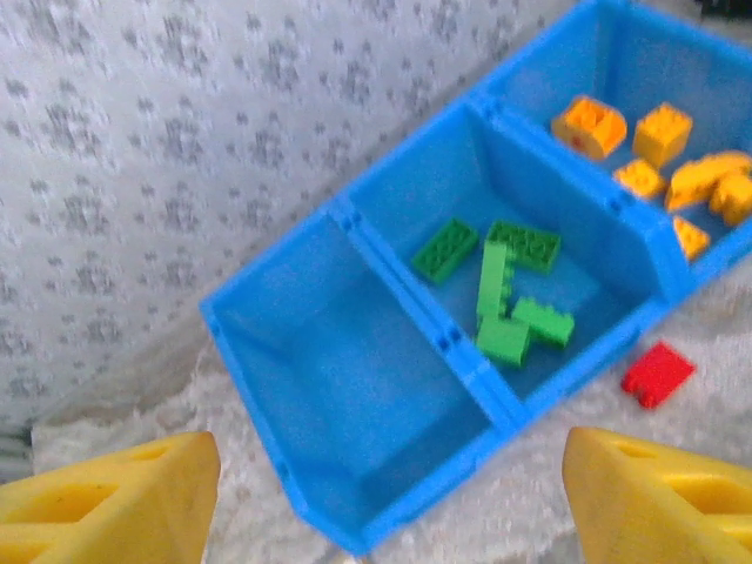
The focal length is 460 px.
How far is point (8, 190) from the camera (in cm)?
38.6
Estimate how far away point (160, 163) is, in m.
0.437
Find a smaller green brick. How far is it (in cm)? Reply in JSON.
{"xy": [455, 241], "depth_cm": 44.8}
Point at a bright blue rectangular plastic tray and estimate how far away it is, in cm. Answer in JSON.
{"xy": [377, 404], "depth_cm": 42.9}
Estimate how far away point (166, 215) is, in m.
0.479
